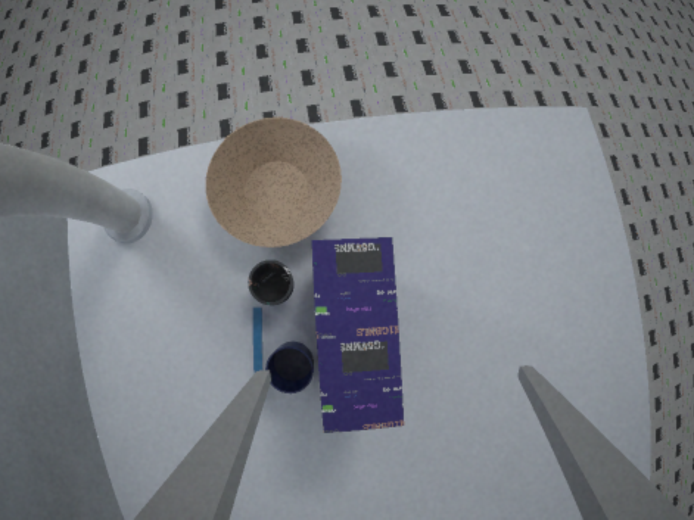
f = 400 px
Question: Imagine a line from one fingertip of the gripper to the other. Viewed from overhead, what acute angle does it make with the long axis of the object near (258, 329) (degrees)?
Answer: 89

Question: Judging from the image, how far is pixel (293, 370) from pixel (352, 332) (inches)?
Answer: 10

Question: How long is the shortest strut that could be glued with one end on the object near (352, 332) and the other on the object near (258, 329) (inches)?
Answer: 3

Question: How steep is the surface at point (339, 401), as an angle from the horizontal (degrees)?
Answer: 0

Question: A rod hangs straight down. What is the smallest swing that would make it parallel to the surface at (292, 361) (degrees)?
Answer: 90

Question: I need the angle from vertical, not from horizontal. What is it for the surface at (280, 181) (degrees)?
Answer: 90

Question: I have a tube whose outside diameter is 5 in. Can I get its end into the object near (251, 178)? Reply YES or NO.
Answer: YES

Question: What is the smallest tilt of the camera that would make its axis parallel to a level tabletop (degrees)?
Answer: 81

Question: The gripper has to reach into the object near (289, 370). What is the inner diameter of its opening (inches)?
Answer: 2

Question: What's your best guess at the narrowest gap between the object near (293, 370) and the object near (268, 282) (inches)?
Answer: 2

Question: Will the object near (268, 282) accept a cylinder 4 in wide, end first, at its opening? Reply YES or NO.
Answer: NO

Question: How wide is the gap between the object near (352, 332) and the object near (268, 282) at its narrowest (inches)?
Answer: 1

